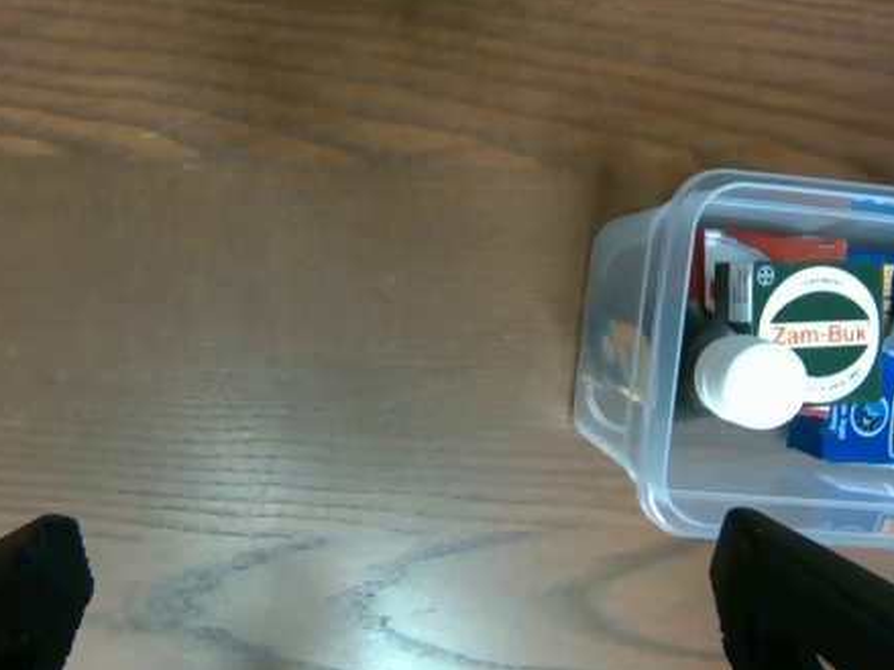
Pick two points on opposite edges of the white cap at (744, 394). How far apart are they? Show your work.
Physical size ≈ 3.0 cm
Edges: (735, 424), (762, 341)
Size in pixels = √((762 - 735)² + (424 - 341)²) = 87 px
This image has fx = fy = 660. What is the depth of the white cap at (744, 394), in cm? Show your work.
Distance from the camera = focal length · physical size / size in pixels = 660 · 3.0 / 87 = 22.8 cm
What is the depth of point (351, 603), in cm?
33.0
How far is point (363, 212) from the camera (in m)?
0.317
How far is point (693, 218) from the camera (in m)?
0.232
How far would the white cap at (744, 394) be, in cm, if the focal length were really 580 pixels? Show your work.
Distance from the camera = focal length · physical size / size in pixels = 580 · 3.0 / 87 = 20.0 cm
